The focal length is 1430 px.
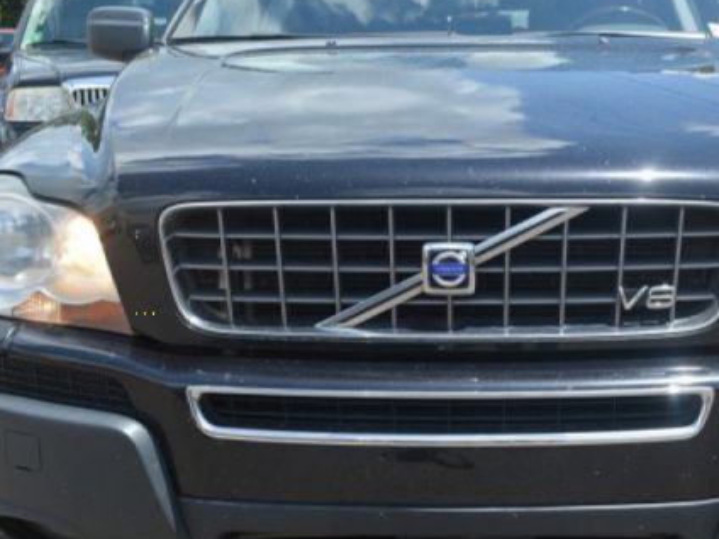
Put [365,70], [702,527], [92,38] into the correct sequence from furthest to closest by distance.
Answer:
[92,38] > [365,70] > [702,527]

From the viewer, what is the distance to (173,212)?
8.94ft

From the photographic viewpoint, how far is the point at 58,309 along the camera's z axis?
9.24 ft

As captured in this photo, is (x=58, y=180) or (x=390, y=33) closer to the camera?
(x=58, y=180)

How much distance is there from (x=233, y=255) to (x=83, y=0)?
832 cm

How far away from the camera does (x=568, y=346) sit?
2.63 metres

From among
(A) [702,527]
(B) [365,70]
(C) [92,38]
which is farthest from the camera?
(C) [92,38]

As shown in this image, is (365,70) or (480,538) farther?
(365,70)

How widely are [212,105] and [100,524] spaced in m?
0.91

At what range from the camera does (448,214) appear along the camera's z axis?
2640 mm

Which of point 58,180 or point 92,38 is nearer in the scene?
point 58,180

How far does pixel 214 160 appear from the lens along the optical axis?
109 inches

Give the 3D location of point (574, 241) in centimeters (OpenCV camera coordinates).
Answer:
(40, -5, 264)

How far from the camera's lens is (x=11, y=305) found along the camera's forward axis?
285 centimetres

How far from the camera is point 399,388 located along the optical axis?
8.52 feet

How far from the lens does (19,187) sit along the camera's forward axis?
2.92 metres

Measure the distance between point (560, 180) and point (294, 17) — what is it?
160cm

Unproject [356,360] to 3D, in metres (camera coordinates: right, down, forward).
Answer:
(0.00, 0.17, 2.69)

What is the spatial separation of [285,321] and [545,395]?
517mm

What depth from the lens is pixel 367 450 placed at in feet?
8.54

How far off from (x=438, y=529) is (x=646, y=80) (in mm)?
1152

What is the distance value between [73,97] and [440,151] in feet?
18.9

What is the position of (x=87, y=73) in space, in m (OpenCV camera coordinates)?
(-1.57, -1.14, 8.40)
